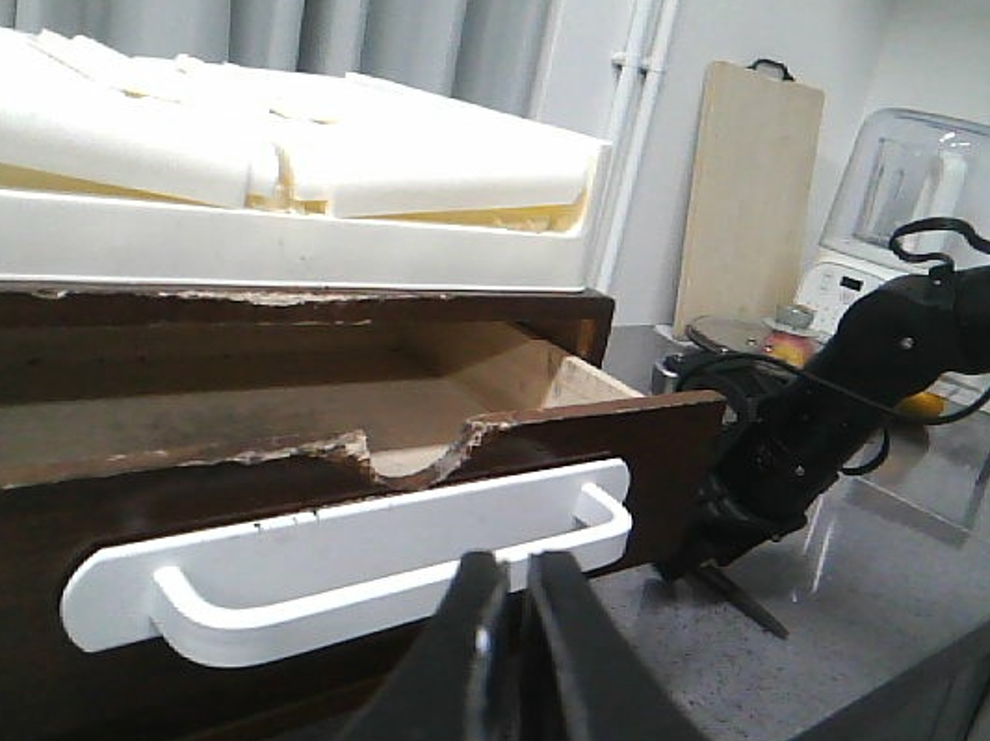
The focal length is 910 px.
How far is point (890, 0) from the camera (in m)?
1.52
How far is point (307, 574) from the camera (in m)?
0.28
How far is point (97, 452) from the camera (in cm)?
37.6
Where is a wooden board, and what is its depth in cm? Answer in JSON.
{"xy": [758, 119], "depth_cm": 133.9}
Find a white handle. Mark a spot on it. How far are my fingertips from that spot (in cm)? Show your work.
Where the fingertips would meet: pixel (520, 616), depth ~ 11.6 cm
White handle: pixel (255, 593), depth ~ 26.8 cm
Forward = object depth - fingertip depth = 26.8 - 11.6 = 15.2 cm
Right of the fingertips ~ -7.8 cm
Down from the fingertips ~ 3.6 cm
Total distance = sqrt(forward**2 + right**2 + down**2) = sqrt(15.2**2 + (-7.8)**2 + 3.6**2) = 17.5 cm
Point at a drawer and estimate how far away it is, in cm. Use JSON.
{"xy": [95, 426], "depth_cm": 39.7}
